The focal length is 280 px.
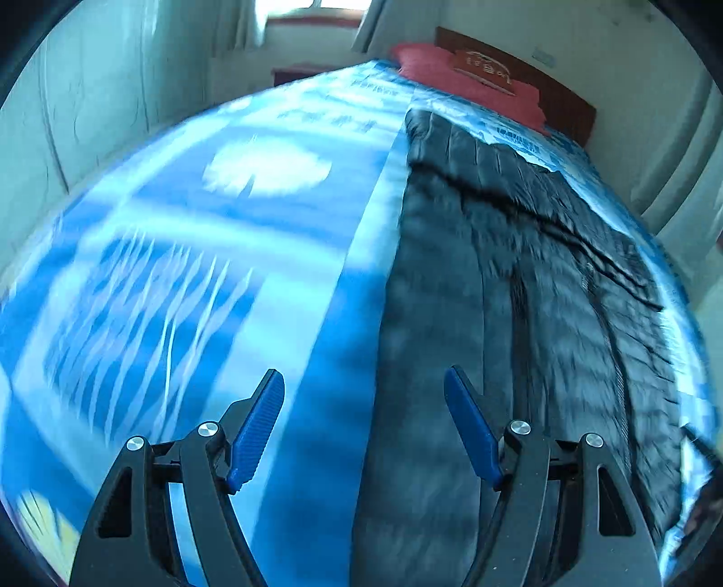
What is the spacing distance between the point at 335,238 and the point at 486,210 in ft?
0.557

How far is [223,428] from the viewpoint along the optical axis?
0.235ft

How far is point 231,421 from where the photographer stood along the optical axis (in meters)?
0.075

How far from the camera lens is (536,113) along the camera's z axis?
98.8 cm

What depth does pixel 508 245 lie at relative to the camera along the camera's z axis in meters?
0.245

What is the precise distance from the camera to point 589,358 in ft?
0.604

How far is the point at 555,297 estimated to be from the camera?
21.8cm

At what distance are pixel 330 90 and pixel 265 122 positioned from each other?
34.4 cm

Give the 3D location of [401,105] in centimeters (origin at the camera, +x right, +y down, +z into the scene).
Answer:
(9.8, -51.9, 59.3)

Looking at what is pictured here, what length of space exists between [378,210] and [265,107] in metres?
0.386

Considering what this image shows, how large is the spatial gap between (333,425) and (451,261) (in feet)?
0.513

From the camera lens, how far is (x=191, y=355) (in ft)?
0.486

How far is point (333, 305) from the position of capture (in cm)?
19.5

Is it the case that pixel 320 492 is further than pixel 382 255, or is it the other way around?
pixel 382 255

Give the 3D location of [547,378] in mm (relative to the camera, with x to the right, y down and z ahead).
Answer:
(132, 55, 163)

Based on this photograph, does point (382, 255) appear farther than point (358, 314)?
Yes

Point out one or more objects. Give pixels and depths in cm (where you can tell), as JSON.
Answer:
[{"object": "dark wooden headboard", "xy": [565, 104]}, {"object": "blue patterned bedspread", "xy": [190, 253], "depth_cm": 19.2}, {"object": "red pillow", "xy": [470, 81], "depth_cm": 95.6}, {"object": "large black quilted puffer jacket", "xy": [520, 280], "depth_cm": 22.0}]

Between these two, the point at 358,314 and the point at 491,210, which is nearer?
the point at 358,314
